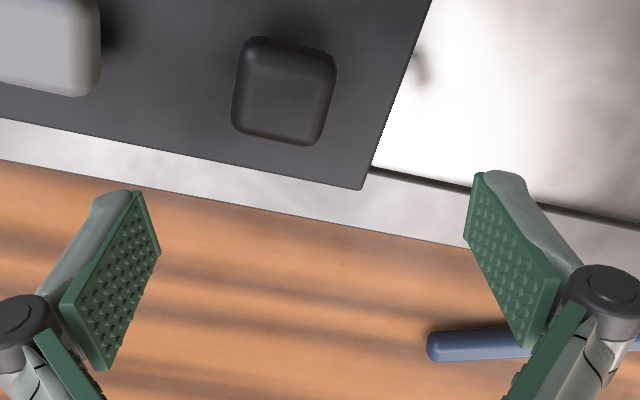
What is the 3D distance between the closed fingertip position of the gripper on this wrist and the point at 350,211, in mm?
53

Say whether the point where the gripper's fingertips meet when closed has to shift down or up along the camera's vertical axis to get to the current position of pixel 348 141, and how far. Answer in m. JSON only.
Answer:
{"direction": "up", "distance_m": 0.026}

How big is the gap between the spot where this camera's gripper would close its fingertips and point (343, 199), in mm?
48

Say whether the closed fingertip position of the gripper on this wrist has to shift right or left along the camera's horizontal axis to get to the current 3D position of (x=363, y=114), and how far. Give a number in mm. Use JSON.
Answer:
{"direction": "right", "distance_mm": 19}

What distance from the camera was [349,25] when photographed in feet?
0.465

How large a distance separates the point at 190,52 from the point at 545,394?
0.134 m

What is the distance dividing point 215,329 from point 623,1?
0.232m

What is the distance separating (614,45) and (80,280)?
18.2cm

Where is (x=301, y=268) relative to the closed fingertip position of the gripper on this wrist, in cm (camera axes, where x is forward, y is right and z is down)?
(8.4, -0.6, 3.0)

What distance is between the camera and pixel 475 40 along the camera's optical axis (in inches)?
6.03

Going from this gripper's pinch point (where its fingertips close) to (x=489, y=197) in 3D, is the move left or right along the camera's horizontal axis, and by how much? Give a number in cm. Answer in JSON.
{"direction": "right", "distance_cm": 4.9}

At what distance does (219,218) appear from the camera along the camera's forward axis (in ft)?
0.662

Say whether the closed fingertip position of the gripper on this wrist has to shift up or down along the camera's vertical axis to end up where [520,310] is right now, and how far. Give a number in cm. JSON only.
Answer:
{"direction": "down", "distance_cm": 2.3}

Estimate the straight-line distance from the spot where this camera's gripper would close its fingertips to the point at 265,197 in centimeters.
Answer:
4.9

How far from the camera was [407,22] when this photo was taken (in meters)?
0.142

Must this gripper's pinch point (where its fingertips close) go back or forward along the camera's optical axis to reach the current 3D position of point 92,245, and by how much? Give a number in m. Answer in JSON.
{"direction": "back", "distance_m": 0.029}

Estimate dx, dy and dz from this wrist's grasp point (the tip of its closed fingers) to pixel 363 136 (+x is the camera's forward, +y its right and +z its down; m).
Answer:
(0.028, 0.019, -0.027)

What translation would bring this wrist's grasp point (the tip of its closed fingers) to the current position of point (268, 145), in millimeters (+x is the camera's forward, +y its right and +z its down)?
(29, -16, -24)

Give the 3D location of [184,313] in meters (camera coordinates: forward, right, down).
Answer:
(0.237, -0.073, 0.061)

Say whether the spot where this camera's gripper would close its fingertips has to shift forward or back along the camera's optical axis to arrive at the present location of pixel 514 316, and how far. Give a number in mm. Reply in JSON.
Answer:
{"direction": "back", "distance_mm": 28}
